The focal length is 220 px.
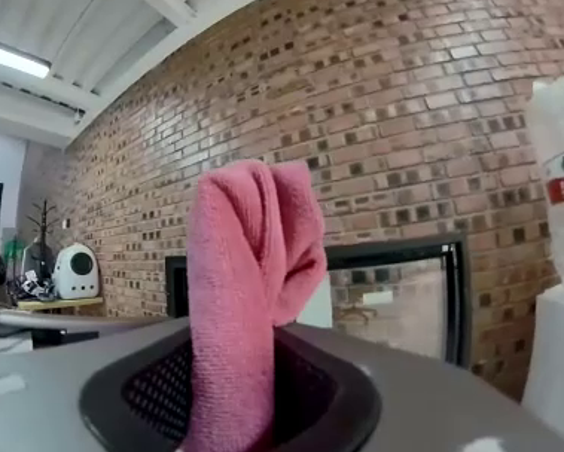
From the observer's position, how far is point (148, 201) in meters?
1.146

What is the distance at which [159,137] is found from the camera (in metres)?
1.141

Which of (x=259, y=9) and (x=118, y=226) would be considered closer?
(x=259, y=9)

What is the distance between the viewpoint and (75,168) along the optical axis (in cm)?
169.2

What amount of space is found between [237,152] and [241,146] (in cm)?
3.3

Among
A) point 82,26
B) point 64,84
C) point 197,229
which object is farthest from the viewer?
point 64,84

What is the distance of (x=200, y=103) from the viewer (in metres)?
1.032

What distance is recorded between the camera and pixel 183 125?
41.99 inches

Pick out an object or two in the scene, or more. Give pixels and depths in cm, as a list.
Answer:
- pink cloth (252, 256): 8.7 cm

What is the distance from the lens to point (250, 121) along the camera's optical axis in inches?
35.85

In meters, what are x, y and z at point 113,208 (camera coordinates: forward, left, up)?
(1.298, 1.171, 0.104)

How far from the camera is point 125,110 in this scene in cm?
133.7

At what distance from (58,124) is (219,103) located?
2.353 m

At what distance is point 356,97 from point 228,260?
34.53 inches

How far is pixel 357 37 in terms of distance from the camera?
0.741m

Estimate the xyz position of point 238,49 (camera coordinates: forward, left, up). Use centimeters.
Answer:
(95.2, 18.9, 91.5)

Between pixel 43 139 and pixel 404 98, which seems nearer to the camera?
pixel 404 98

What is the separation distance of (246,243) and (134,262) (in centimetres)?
141.0
